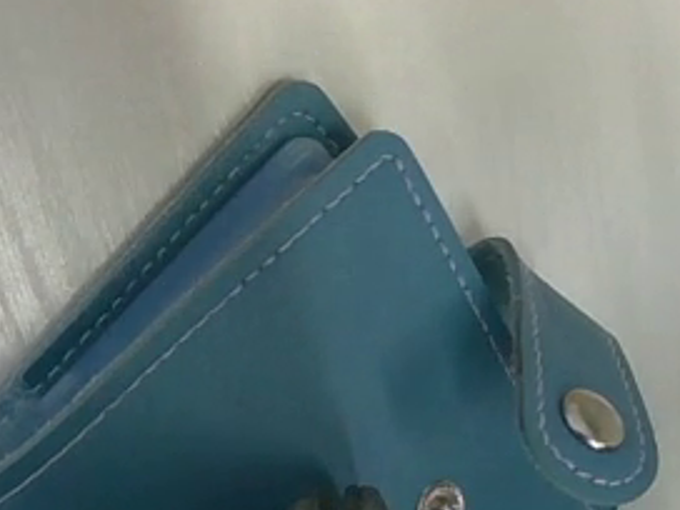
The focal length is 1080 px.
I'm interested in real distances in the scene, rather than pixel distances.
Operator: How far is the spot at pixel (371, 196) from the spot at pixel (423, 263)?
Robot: around 0.012 meters
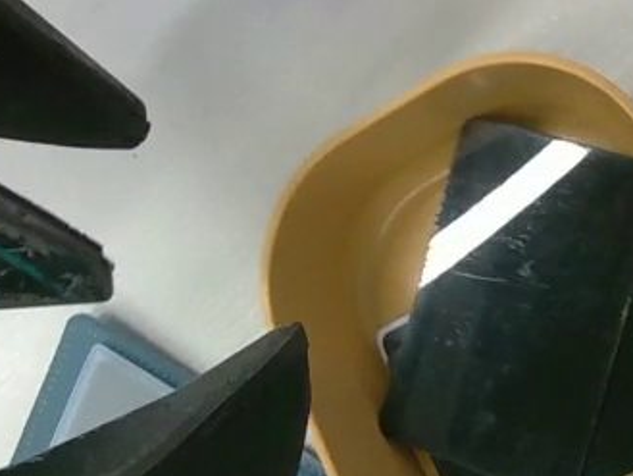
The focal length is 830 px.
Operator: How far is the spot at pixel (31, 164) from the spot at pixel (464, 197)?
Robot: around 0.166 meters
